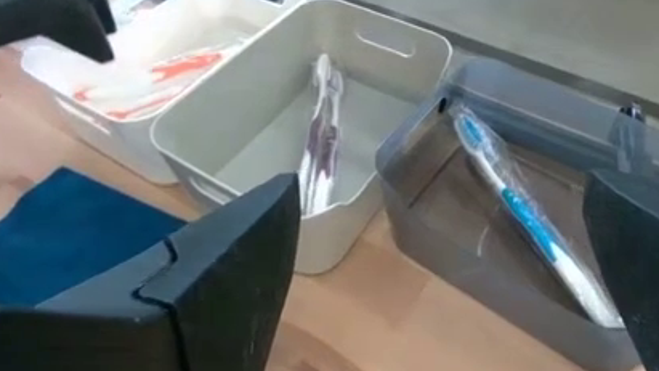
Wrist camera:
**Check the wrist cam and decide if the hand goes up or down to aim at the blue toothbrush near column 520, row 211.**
Down.

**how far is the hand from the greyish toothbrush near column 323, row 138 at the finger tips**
12 inches.

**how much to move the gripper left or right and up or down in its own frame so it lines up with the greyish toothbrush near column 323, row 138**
Left by 3 inches and down by 4 inches.

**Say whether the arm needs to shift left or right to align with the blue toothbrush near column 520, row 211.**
Right.

